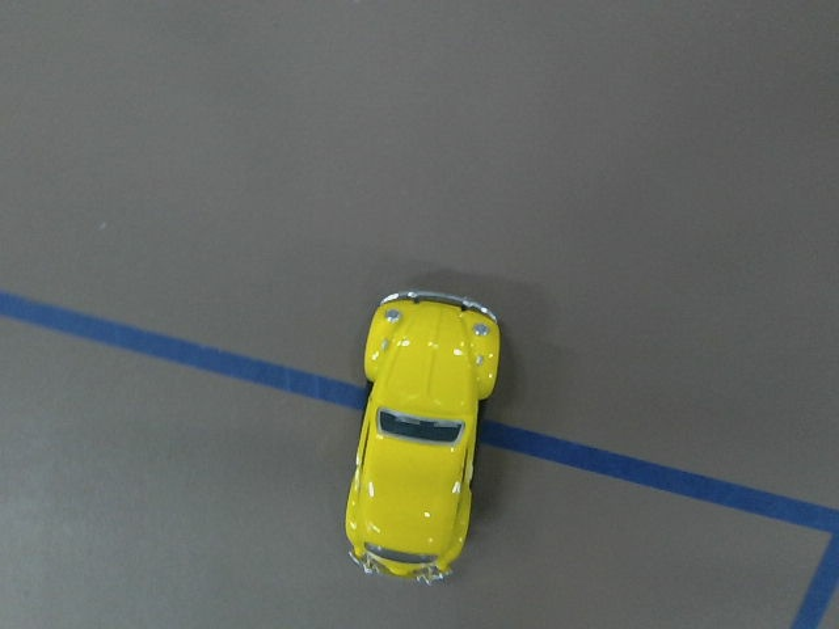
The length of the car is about 10.9 centimetres.
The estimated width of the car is 4.0 centimetres.
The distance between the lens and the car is 21.3 centimetres.
